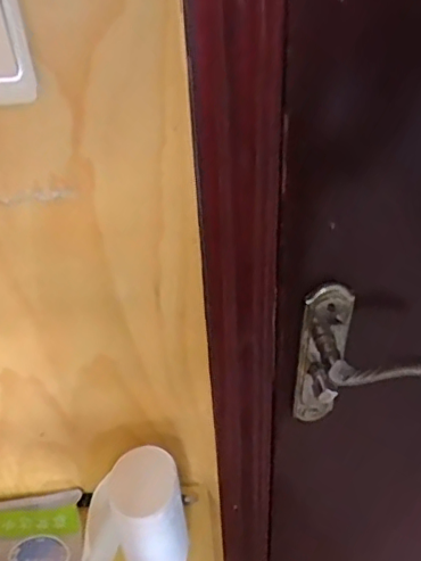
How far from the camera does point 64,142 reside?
48.3 cm

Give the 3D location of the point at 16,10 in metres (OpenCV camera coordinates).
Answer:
(-0.113, -0.157, 0.420)

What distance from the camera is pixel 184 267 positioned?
0.570 m

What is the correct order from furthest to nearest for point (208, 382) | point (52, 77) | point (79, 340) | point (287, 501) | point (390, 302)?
point (287, 501), point (390, 302), point (208, 382), point (79, 340), point (52, 77)

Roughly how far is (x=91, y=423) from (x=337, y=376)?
0.853ft

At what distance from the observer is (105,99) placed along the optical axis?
0.466 m

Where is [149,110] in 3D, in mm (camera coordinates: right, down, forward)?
(-41, -115, 475)

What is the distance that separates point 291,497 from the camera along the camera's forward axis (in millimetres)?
1435

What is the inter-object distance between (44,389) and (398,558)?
113.8 centimetres

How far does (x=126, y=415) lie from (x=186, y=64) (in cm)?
36.1

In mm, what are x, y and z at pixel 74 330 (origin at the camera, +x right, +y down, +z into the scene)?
(-122, 47, 595)

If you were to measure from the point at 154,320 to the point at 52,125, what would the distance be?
7.87 inches

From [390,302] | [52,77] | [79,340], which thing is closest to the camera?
[52,77]

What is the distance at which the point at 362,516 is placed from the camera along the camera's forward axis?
1430 mm

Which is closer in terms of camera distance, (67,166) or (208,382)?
(67,166)

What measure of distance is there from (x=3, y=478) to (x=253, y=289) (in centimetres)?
35.4

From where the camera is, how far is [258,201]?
1.822 feet

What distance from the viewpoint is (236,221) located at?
0.572 metres

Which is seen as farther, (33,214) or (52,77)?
(33,214)

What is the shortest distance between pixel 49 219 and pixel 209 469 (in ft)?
1.207

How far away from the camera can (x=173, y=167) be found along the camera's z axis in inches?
19.86

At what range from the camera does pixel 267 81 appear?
50.0 centimetres

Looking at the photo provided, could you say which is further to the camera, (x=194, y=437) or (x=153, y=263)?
(x=194, y=437)
